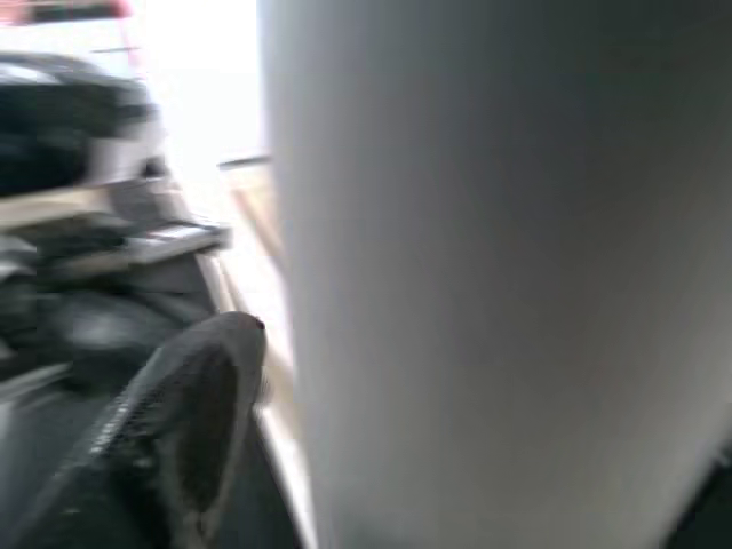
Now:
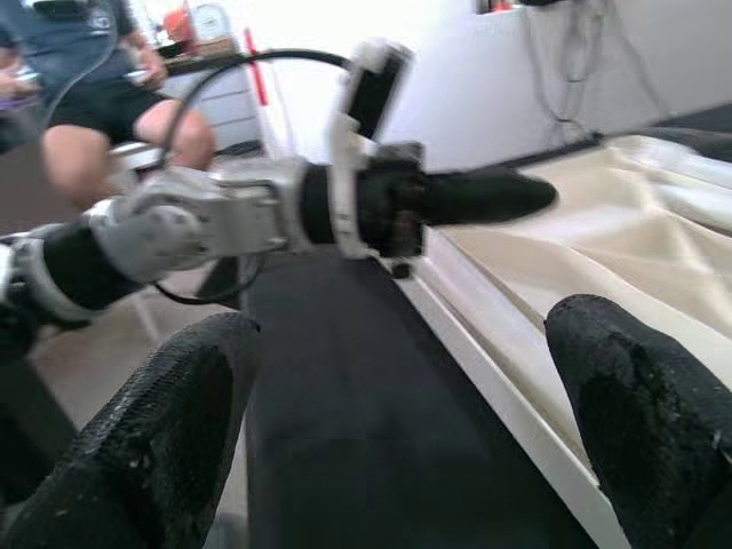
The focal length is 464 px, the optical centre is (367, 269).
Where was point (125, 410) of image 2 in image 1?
on the gripper
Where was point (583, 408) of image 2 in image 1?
on the gripper
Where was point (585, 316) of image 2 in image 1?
on the gripper
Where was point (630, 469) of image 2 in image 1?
on the gripper
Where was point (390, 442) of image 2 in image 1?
hidden
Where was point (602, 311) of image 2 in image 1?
on the gripper
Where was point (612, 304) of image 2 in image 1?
on the gripper
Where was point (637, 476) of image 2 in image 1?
on the gripper
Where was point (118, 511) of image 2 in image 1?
on the gripper
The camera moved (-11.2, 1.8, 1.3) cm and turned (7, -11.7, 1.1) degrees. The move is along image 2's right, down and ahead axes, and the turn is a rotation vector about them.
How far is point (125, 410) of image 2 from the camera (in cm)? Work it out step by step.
In image 1: it moves with the camera, so can't triangulate
Depth ≈ 6.4 cm
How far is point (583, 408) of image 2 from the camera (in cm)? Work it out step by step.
In image 1: it moves with the camera, so can't triangulate
Depth ≈ 8.4 cm
